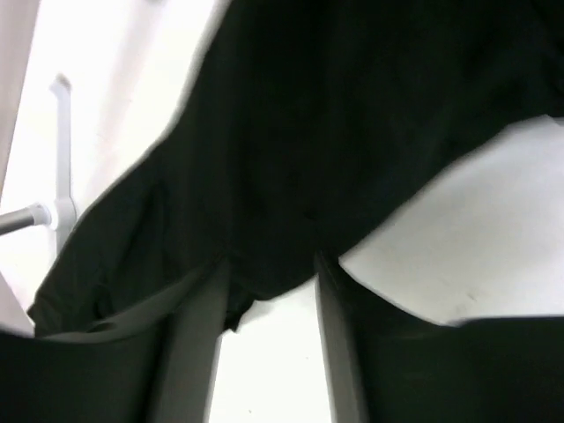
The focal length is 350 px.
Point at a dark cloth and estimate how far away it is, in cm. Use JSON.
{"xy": [328, 107], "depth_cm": 20.9}
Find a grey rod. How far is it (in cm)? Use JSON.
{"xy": [14, 220], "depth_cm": 42.1}
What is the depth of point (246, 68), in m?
0.220
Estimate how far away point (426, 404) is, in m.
0.046
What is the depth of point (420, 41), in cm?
17.5
